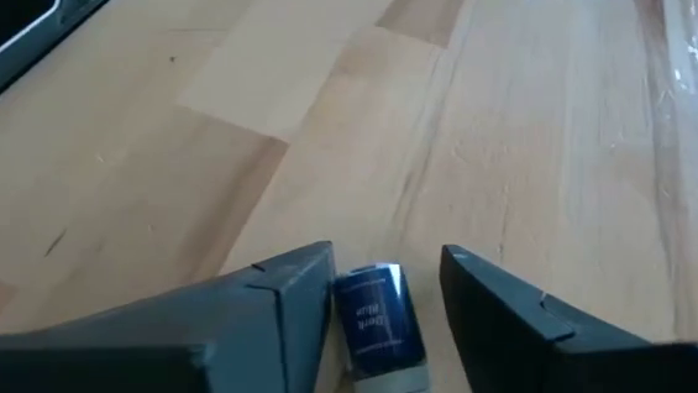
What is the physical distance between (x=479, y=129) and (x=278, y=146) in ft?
0.206

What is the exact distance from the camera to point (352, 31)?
13.7cm

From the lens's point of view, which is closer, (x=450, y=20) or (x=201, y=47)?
(x=201, y=47)

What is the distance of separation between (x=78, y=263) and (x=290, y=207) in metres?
0.050

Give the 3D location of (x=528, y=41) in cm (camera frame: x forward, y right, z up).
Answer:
(14.8, 6.7, 5.8)

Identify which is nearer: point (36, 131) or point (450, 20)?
point (36, 131)

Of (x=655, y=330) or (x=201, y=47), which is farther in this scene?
(x=201, y=47)

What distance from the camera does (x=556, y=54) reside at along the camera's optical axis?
14.7cm

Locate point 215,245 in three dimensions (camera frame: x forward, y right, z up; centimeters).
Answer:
(9.8, -3.2, -1.2)

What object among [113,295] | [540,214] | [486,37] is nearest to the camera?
[113,295]

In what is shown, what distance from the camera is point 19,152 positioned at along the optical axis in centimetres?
10.1

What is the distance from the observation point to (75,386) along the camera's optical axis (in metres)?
0.037

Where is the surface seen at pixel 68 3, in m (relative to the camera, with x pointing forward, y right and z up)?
(0.127, -0.090, 0.062)

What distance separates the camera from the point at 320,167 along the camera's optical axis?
11.2 cm

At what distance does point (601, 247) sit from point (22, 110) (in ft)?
0.535

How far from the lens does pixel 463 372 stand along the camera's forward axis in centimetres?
9.2

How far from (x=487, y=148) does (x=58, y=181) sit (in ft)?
0.386

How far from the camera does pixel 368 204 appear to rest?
0.108 meters

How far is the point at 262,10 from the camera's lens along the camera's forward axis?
136 mm

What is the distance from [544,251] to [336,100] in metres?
0.074

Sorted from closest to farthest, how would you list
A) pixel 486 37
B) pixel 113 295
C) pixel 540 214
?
pixel 113 295 → pixel 540 214 → pixel 486 37

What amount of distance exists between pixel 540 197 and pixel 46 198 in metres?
0.131

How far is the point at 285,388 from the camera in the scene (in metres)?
0.065
